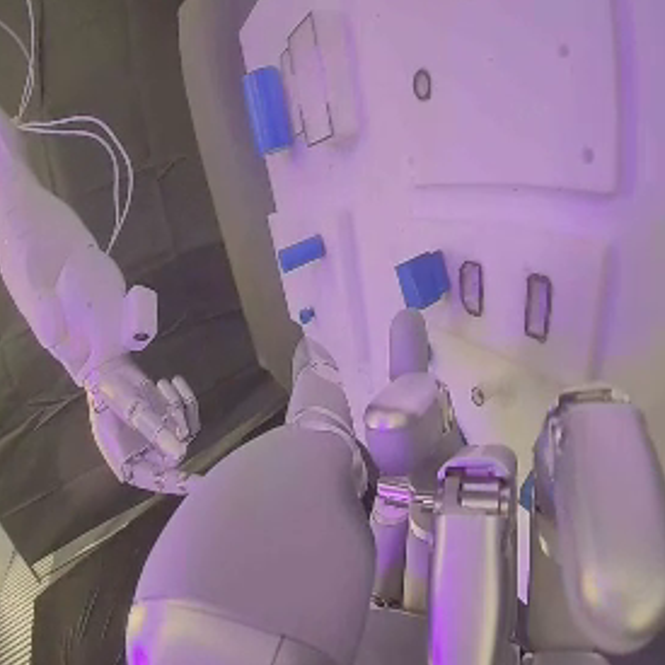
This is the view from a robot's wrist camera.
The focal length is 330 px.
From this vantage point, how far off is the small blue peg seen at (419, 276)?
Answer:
about 163 millimetres
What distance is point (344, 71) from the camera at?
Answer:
about 191 millimetres
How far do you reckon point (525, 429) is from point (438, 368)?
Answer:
about 67 millimetres
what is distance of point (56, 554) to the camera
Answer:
about 1029 millimetres
